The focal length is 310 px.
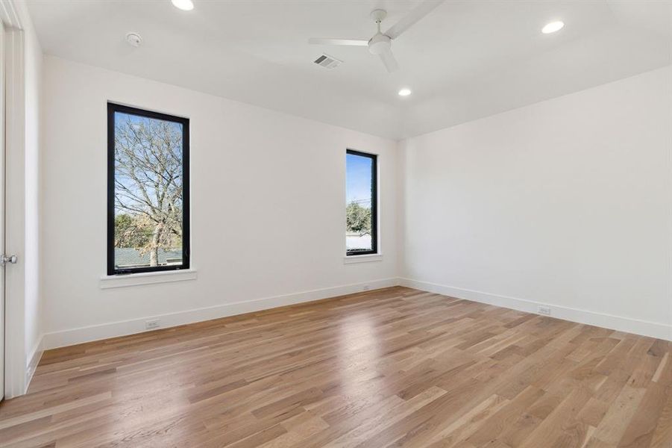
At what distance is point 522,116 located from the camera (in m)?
4.37

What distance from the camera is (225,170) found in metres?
4.06

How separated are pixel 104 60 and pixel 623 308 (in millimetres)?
6208

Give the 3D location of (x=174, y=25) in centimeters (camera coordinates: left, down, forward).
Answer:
(157, -193, 302)

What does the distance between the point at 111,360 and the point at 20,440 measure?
1.06m

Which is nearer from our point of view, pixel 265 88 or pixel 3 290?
pixel 3 290

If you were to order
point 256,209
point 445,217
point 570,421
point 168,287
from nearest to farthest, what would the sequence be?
point 570,421, point 168,287, point 256,209, point 445,217

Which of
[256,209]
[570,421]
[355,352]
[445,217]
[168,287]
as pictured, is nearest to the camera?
[570,421]

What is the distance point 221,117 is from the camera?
13.3ft

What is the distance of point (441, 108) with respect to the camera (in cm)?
496

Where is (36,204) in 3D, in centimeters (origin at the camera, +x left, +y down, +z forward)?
(262, -17, 272)

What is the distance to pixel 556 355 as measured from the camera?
112 inches

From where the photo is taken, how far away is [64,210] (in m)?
3.07

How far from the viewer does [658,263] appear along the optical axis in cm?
329

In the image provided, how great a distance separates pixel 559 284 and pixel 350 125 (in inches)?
151

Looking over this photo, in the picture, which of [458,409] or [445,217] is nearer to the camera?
[458,409]

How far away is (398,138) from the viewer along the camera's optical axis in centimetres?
607

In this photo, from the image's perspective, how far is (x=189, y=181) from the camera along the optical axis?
3814 millimetres

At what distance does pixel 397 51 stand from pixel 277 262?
312 cm

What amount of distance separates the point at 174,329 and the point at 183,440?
2.07 metres

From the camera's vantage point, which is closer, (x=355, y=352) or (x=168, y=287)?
(x=355, y=352)

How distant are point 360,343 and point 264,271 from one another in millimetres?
1846

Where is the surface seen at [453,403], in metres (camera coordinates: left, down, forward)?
(-0.79, 1.20, 2.08)
